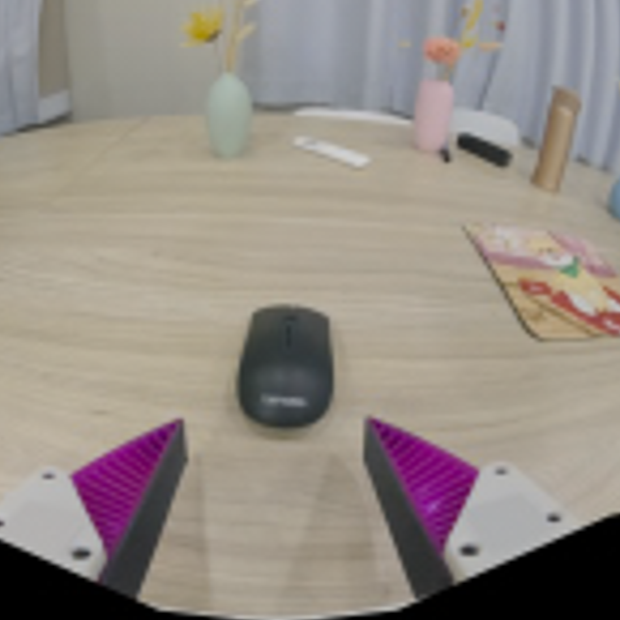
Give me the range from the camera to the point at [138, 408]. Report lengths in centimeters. 21.9 centimetres
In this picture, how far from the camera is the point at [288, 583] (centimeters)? 15.1 centimetres
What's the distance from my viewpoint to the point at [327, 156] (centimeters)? 57.8 centimetres
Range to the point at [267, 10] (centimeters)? 84.0 centimetres
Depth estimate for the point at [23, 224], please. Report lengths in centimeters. 36.9 centimetres
